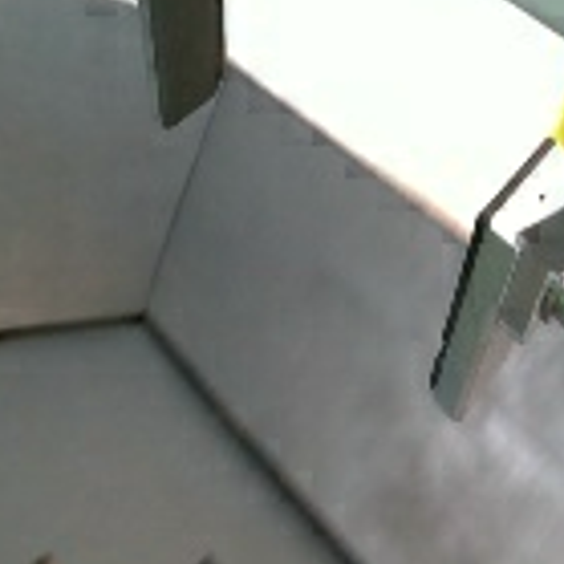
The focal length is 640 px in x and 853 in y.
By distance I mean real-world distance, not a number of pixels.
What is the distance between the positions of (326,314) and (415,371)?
0.076 metres

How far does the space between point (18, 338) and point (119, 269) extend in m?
0.094

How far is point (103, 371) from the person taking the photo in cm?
45.1

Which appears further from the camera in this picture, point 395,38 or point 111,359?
point 395,38

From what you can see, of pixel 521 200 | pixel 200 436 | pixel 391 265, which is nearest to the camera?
pixel 521 200

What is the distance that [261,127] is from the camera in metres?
0.582

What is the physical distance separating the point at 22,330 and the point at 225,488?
168 mm

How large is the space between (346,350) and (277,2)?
0.364 meters

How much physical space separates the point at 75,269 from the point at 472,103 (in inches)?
14.30

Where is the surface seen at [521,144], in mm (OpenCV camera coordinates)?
(206, -88, 559)

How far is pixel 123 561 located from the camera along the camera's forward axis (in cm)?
33.1

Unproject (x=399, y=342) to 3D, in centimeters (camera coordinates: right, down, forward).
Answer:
(8.5, 3.4, 46.1)

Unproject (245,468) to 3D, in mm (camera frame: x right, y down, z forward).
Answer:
(-26, 98, 437)

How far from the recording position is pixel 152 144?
21.50 inches

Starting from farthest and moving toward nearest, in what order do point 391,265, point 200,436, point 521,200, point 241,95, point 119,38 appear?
point 241,95 → point 119,38 → point 391,265 → point 200,436 → point 521,200

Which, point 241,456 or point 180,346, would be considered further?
point 180,346

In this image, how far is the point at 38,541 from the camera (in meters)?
0.317

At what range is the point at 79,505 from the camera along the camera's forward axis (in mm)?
348

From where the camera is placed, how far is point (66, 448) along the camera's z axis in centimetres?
37.7

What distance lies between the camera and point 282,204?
539 mm

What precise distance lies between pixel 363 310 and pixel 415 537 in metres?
0.136

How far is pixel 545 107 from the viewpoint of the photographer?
1.812 feet

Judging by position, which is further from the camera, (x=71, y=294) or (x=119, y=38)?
(x=119, y=38)
